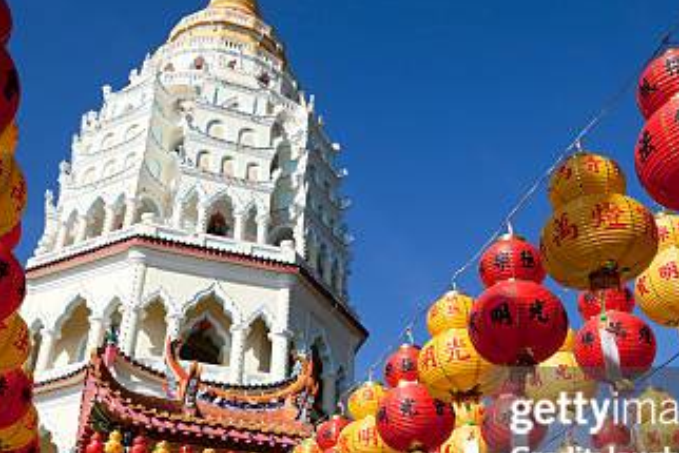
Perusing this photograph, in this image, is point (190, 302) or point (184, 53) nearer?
point (190, 302)

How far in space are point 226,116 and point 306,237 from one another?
15.5 ft

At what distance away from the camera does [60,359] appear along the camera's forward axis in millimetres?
21309

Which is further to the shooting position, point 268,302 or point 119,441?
point 268,302

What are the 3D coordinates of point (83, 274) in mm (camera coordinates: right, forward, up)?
(-7229, 21803, -1403)

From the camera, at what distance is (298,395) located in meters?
17.6

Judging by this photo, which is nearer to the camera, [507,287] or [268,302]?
[507,287]

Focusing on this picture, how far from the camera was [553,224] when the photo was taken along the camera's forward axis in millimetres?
4550

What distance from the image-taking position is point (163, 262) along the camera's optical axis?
21.2 metres

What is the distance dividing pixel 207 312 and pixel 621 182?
17.9 m

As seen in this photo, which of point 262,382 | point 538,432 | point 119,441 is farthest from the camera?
point 262,382

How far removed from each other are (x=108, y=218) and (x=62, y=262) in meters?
1.91

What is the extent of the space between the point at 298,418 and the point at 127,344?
209 inches

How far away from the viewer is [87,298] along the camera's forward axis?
2123cm

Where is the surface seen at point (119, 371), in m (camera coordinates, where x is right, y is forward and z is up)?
(-5.22, 18.09, -3.47)

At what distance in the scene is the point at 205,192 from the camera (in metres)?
23.2

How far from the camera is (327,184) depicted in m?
27.3

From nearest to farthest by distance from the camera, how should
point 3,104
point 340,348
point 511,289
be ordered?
point 3,104, point 511,289, point 340,348

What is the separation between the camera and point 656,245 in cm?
437

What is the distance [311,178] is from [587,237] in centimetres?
2212

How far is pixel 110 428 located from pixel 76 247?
830cm

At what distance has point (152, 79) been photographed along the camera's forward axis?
25.3 m

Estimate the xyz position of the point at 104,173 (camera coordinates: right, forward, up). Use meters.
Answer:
(-7.30, 24.24, 1.60)
